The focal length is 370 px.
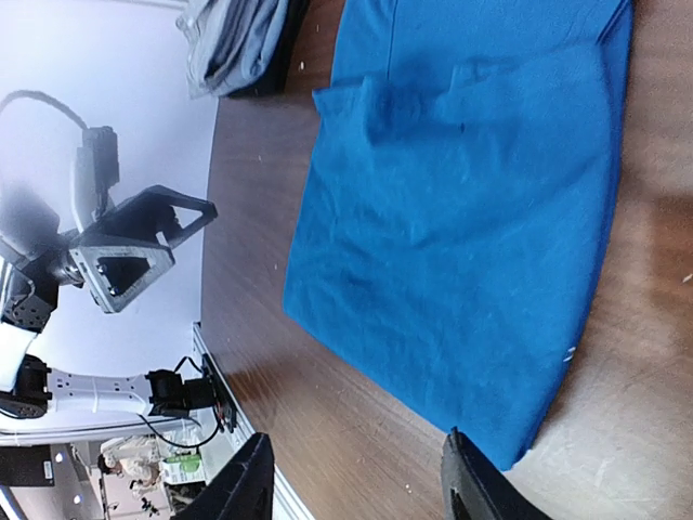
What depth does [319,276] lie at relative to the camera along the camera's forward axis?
1.040 ft

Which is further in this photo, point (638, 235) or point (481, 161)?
point (481, 161)

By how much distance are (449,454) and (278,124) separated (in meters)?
0.412

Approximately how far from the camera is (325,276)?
0.310 metres

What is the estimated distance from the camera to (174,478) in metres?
0.878

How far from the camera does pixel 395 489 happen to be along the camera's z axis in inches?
10.45

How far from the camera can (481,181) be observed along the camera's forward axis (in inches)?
6.92

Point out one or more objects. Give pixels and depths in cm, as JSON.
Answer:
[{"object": "light grey garment", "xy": [233, 44], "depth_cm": 36.2}]

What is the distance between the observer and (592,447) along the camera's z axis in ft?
0.472

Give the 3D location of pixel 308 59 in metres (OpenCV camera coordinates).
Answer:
(-0.048, -0.220, 0.365)

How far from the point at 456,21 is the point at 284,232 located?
0.284 metres

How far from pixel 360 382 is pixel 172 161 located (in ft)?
2.040

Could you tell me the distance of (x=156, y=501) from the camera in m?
2.839

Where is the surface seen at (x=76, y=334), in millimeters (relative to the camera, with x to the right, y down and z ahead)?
(-613, 170, 647)

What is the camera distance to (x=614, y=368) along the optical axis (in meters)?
0.140

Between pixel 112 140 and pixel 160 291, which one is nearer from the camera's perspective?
pixel 112 140

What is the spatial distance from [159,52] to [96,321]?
1.943 feet

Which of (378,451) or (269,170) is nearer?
(378,451)
